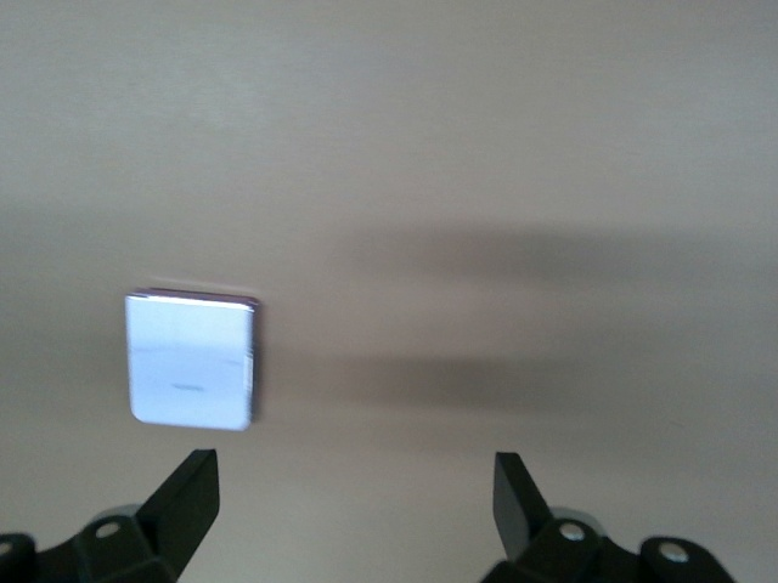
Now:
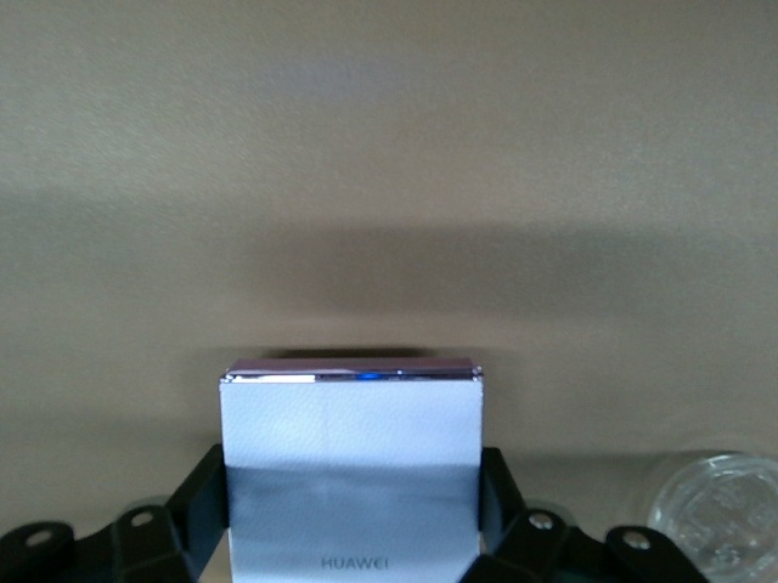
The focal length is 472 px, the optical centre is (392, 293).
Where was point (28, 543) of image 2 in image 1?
on the gripper
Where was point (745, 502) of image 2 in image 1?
out of view
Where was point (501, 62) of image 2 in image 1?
out of view
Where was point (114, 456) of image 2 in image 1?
[702, 187]
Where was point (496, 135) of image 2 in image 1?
out of view
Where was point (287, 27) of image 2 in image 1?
out of view
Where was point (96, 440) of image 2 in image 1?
[693, 176]
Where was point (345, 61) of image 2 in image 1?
out of view
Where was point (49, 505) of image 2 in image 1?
[655, 220]
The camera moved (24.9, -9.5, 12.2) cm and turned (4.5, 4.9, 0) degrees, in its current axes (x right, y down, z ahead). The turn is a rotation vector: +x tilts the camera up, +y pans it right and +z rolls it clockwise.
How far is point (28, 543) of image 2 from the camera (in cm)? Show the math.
Match in image 1: it moves with the camera, so can't triangulate
Estimated depth ≈ 9.9 cm
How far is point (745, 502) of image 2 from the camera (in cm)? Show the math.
Match in image 1: out of view, so can't triangulate
Estimated depth ≈ 17.9 cm
